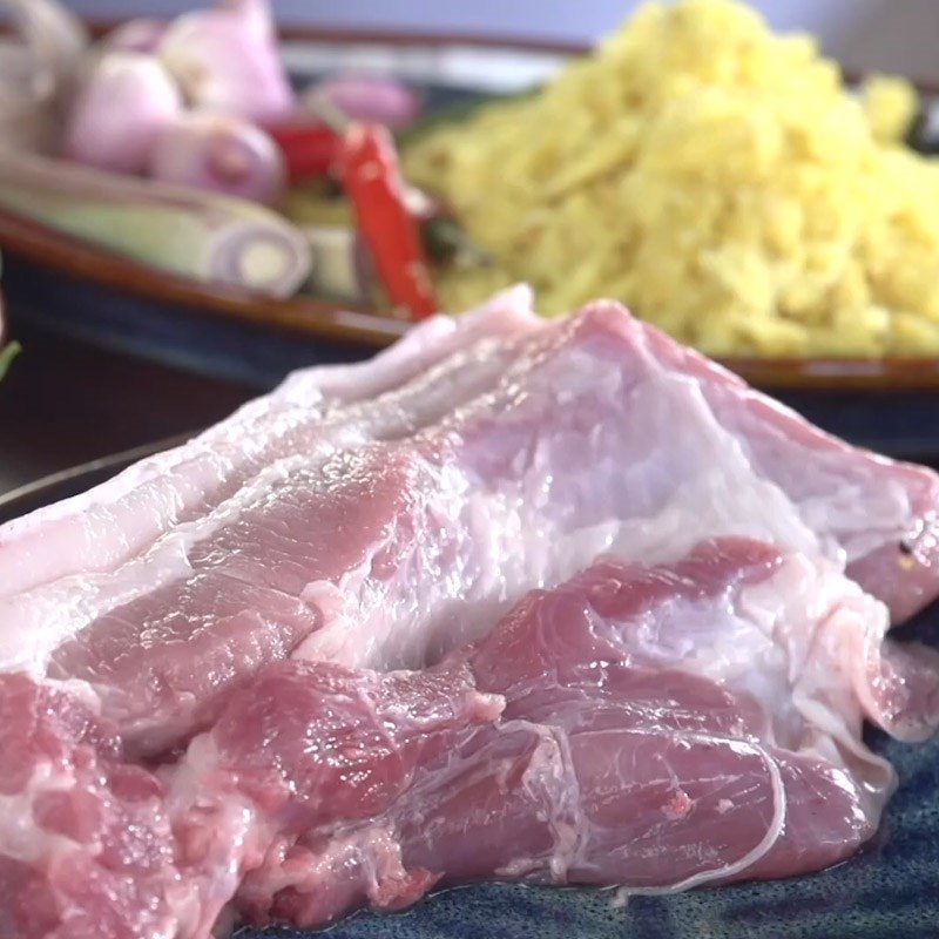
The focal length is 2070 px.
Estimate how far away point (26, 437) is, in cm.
42.6
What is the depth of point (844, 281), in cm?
46.5
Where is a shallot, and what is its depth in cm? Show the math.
Location: (220, 156)
Endpoints: (156, 142), (285, 173)
Span in pixels = √((285 − 156)² + (173 − 142)²) = 133 px
True span ≈ 3.4 cm
Depth = focal length × true span ÷ span in pixels = 2070 × 3.4 ÷ 133 = 52.9 cm
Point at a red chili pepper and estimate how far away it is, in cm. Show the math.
Location: (386, 217)
Endpoints: (356, 123), (419, 318)
Span in pixels = √((419 − 356)² + (318 − 123)²) = 205 px
True span ≈ 5.1 cm
Depth = focal length × true span ÷ span in pixels = 2070 × 5.1 ÷ 205 = 51.5 cm
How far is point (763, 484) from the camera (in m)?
0.366
